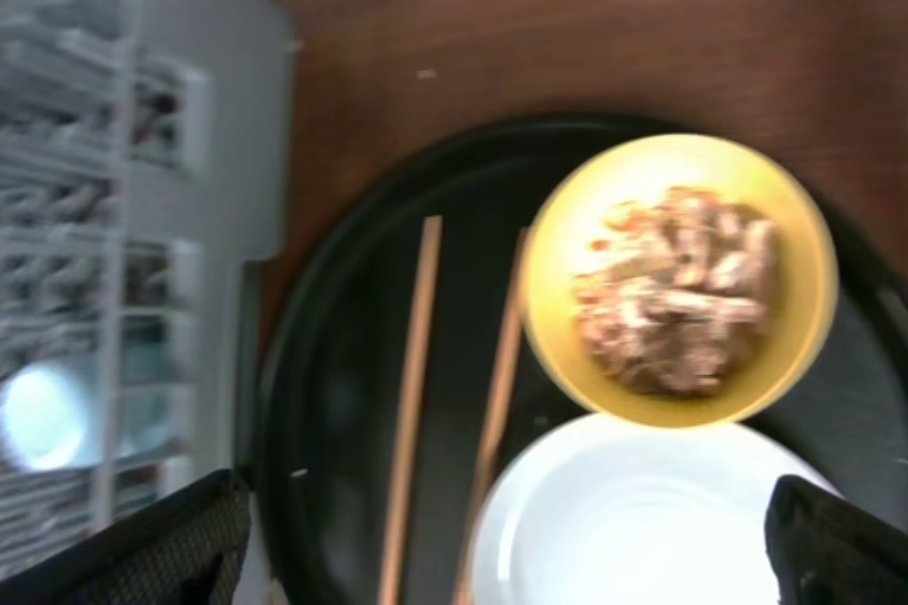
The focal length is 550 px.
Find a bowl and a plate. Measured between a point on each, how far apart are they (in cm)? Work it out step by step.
Bowl: at (656, 162), depth ≈ 23.7 cm
Plate: at (619, 523), depth ≈ 26.8 cm
Gap in the image plane ≈ 17.0 cm
Depth gap = 26.8 - 23.7 = 3.1 cm
Distance = √(gap in the image plane² + depth gap²) = √(17.0² + 3.1²) = 17.3 cm
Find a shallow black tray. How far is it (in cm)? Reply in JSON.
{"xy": [870, 420], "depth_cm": 23.2}
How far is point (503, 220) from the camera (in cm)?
29.8
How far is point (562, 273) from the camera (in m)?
0.263
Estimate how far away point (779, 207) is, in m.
0.218
